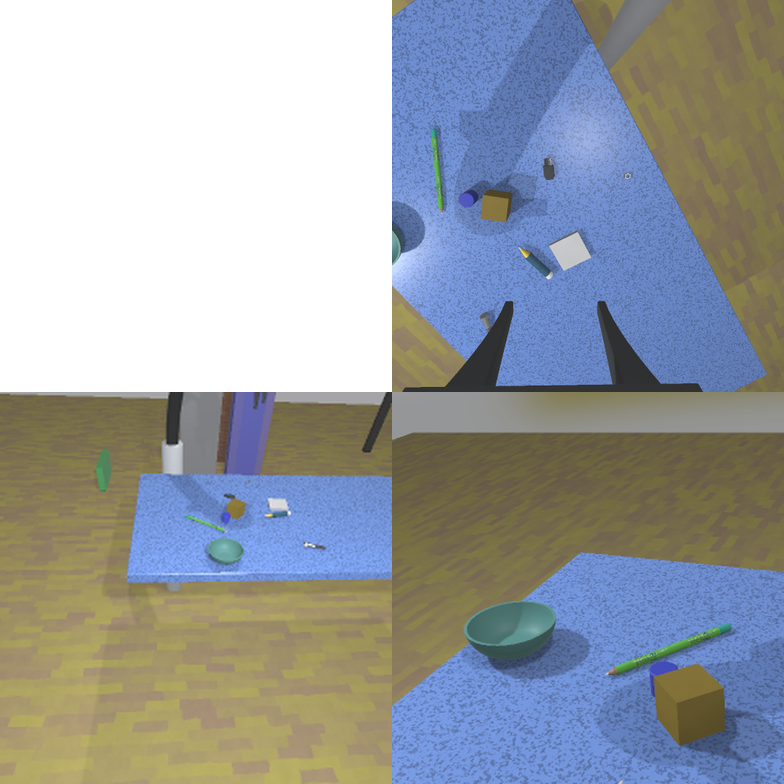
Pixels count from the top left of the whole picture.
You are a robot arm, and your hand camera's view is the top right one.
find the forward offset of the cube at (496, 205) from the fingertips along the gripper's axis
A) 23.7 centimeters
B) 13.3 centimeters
A
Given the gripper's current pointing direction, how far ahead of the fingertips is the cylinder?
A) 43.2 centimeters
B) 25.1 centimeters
B
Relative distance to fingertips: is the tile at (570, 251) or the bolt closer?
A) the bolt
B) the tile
B
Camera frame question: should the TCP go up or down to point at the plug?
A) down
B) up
B
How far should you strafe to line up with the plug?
left by 1.4 centimeters
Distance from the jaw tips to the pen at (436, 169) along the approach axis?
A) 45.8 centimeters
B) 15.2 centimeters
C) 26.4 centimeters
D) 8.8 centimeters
C
